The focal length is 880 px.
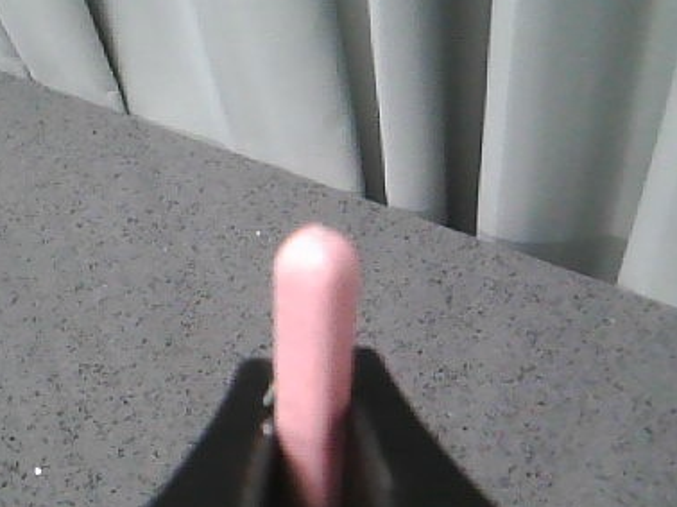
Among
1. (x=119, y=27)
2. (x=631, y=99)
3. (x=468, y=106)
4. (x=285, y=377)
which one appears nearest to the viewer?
(x=285, y=377)

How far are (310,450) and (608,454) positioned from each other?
1.207ft

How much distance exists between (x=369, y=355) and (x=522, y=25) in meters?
0.349

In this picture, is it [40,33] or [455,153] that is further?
[40,33]

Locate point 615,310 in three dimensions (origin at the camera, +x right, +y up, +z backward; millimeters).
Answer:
(148, -30, -487)

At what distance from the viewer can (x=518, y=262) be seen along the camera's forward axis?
512mm

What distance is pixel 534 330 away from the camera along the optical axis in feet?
1.575

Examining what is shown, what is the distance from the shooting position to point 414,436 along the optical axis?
92 mm

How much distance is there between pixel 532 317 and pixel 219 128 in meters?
0.243

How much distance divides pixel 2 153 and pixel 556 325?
0.390 meters

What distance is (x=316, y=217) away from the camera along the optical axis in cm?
54.8

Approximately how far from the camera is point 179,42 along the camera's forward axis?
21.82 inches

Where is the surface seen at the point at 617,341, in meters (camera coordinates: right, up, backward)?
(0.145, -0.045, -0.473)

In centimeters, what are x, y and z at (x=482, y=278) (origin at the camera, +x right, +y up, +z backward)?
(8.1, -1.4, -50.6)

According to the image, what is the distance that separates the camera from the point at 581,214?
0.532 m

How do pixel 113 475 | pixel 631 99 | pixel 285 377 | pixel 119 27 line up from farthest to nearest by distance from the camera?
pixel 119 27, pixel 631 99, pixel 113 475, pixel 285 377

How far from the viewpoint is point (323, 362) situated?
0.092 meters

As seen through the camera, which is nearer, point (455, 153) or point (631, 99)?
point (631, 99)

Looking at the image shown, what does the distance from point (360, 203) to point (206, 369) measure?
148 mm

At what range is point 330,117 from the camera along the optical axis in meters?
0.531

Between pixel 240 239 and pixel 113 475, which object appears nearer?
pixel 113 475

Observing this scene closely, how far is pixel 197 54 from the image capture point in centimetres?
55.2
